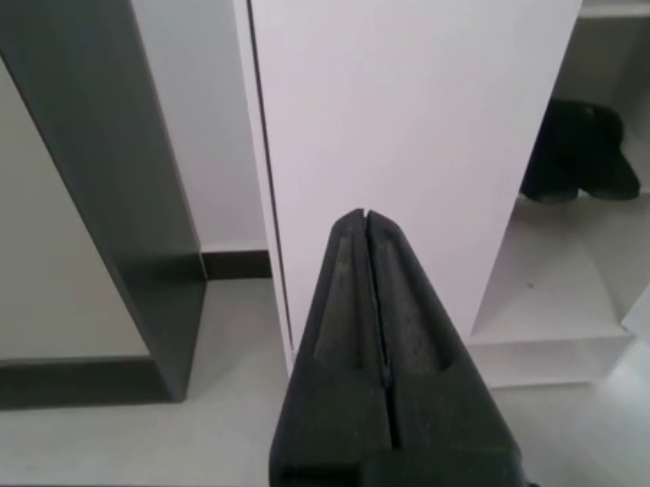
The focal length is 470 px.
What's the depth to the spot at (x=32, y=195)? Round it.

I'd estimate 0.49 meters.

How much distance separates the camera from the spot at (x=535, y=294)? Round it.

Its depth is about 0.77 meters.

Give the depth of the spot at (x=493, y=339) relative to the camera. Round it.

Maybe 0.72 meters.

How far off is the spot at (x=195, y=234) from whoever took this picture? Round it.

The depth is 0.93 meters.

